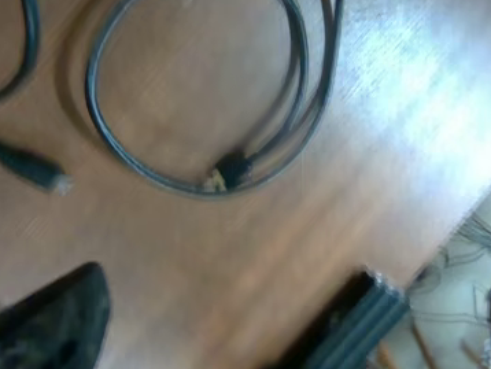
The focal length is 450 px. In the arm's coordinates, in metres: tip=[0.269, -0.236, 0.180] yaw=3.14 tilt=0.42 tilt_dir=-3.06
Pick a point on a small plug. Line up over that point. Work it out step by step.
Small plug: at (24, 162)
Spot straight below the gripper: (163, 76)
Error right in the picture ≈ -0.080 m
Error up in the picture ≈ -0.038 m
Picture right, in the arm's axes = (cos(yaw), sin(yaw)) = (cos(3.14), sin(3.14)) = (-1.000, 0.002)
Picture up, in the arm's axes = (-sin(yaw), cos(yaw)) = (-0.002, -1.000)
Move = error right · picture right + error up · picture up = -0.080 · (-1.000, 0.002) + (-0.038) · (-0.002, -1.000) = (0.080, 0.038) m
Target = tip + move = (0.269, -0.236) + (0.080, 0.038) = (0.349, -0.198) m
Distance to move = √(0.080² + 0.038²) = 0.089 m
Lined up before moving (within 0.02 m)? 0.089 ≥ 0.02, so no
